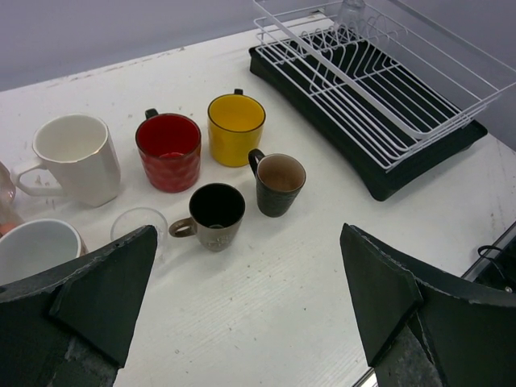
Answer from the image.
> Ignoring left-right and up-down, how far ahead of the fingers along the gripper's axis is the black cup near [280, 175]? In millimeters, please.
249 mm
> How far forward must the end effector still travel before its fingertips come level with the yellow cup near [235, 116]? In millimeters, please.
368 mm
> Check the distance from my fingertips to the white mug near [72, 145]. In millimeters, please.
360 mm
> Determine how far the end effector tips are from the brown cup near [218, 205]. In millimeters, please.
271 mm
> Should the hand be moved left or right to match up with the black cup near [280, 175]?
right
> How far do the fingertips need to slide left or right to match up with the yellow cup near [235, 116]? In millimeters, please.
35 mm to the left
